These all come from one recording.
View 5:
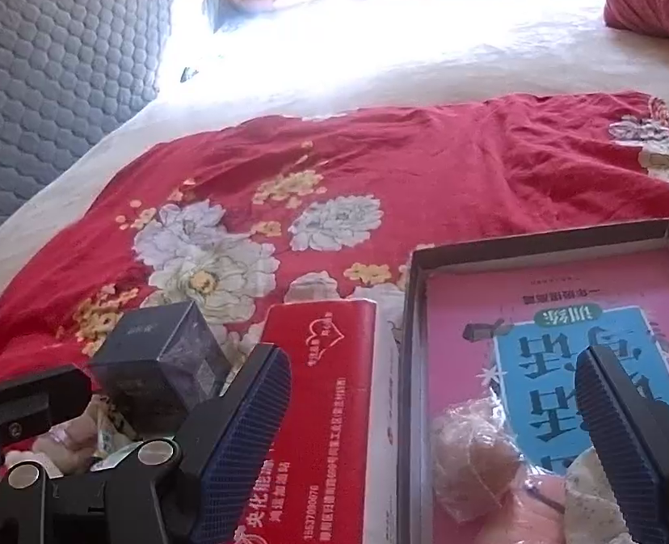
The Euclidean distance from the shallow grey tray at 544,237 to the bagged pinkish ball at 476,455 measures 21.8 centimetres.
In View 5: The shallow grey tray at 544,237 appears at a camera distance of 37.8 centimetres.
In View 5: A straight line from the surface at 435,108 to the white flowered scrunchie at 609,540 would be 65.8 centimetres long.
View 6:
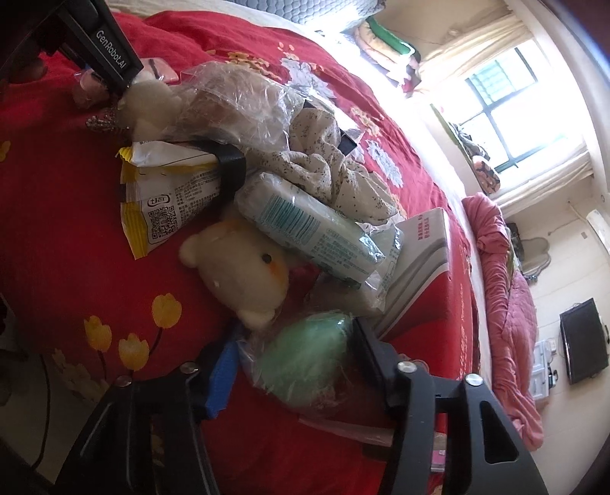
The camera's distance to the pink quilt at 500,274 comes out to 69.1 centimetres.
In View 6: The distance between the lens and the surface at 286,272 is 11.7 centimetres.
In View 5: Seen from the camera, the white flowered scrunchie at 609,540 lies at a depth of 19.1 centimetres.
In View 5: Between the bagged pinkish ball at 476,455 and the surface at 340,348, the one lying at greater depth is the surface at 340,348.
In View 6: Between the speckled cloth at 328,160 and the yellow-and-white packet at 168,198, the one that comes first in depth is the yellow-and-white packet.
